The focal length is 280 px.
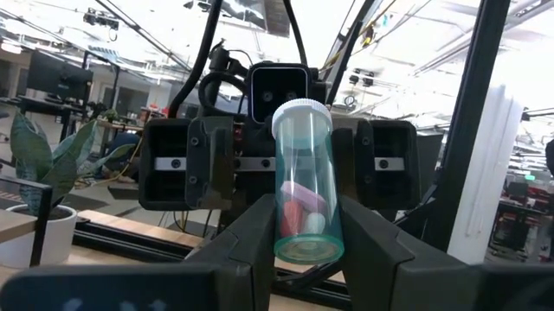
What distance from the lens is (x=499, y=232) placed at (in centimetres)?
390.6

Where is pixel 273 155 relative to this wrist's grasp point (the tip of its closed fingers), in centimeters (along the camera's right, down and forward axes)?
(-1.4, -2.1, 8.8)

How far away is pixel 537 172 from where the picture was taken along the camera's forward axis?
12.354 feet

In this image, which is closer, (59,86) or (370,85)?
(59,86)

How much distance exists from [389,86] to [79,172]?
15.454 feet

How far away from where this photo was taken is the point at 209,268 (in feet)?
0.119

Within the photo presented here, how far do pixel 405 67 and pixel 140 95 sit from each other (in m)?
4.363

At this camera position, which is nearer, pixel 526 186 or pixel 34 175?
pixel 34 175

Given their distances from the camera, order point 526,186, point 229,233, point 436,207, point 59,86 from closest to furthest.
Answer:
point 229,233 → point 436,207 → point 59,86 → point 526,186

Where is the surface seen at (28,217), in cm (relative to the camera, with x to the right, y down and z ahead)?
(-24.2, 5.7, 26.7)

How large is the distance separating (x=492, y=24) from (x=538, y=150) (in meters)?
4.535

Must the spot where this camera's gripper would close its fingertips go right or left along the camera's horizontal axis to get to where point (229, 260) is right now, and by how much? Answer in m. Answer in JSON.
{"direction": "left", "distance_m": 0.021}

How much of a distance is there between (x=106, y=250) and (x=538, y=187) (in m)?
5.038

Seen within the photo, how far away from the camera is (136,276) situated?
0.035 metres

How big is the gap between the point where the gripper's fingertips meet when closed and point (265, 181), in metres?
0.085

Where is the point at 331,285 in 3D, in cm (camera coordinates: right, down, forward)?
(9.9, 24.6, 53.9)

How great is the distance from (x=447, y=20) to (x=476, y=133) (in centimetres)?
377.1

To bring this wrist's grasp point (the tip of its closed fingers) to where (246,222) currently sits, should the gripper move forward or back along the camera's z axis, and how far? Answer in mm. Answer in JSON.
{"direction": "back", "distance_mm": 29}

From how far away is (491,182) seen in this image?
335.5cm

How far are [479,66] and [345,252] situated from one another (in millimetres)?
544

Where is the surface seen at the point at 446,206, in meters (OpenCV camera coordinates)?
(0.295, 0.085, 0.493)

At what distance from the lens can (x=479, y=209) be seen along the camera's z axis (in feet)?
11.053

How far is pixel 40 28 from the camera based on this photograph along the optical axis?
4.387 meters

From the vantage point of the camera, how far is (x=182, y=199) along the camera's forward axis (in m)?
0.187

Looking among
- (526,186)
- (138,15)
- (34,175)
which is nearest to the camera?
(34,175)

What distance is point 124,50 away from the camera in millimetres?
4698

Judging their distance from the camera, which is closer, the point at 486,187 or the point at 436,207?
the point at 436,207
